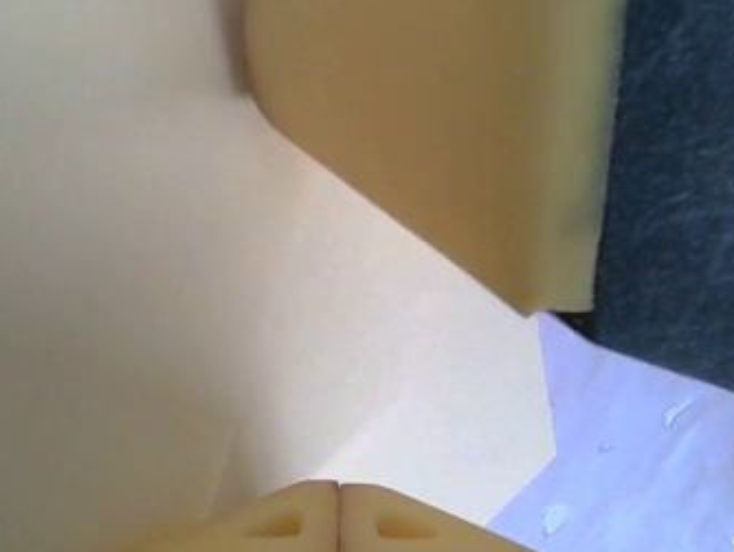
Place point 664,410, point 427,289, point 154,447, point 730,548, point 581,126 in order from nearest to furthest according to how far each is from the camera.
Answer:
1. point 581,126
2. point 154,447
3. point 427,289
4. point 664,410
5. point 730,548

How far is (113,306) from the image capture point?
0.08 meters

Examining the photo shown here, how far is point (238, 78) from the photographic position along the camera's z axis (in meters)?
0.09

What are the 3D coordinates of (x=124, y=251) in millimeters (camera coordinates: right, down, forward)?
(-23, -2, 81)

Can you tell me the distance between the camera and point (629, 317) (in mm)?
67

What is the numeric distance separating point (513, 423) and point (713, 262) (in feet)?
0.24

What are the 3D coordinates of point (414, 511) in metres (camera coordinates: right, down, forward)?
(0.004, 0.023, 0.086)

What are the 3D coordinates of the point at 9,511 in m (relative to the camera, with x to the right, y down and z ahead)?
(-0.033, 0.022, 0.079)

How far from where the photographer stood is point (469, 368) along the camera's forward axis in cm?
12.3

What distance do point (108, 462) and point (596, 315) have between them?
0.05 m

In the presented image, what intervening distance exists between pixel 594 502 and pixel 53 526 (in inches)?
4.05

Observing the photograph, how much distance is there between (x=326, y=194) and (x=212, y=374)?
2.3 cm

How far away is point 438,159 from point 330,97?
0.01 metres

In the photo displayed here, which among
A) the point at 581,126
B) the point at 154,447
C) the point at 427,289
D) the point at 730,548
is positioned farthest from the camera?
the point at 730,548

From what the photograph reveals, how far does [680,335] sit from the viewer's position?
0.219 feet

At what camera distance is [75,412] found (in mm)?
82

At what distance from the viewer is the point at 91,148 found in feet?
0.25

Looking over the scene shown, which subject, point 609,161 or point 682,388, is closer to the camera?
point 609,161

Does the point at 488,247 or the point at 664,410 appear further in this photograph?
the point at 664,410

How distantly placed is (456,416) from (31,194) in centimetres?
7.0

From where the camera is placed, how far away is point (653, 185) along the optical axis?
61mm

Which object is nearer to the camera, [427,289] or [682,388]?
[427,289]

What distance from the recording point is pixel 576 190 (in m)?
0.06
